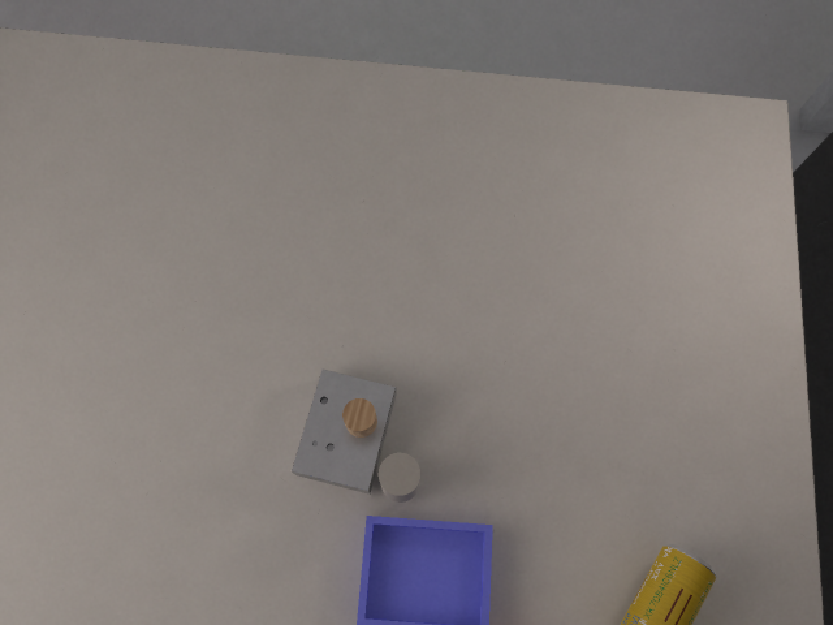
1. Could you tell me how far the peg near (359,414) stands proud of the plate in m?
0.035
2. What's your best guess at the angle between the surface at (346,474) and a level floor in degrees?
0
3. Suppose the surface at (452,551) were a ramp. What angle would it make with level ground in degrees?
0
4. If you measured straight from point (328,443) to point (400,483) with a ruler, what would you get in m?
0.091
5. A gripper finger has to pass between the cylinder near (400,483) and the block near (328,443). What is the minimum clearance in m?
0.007
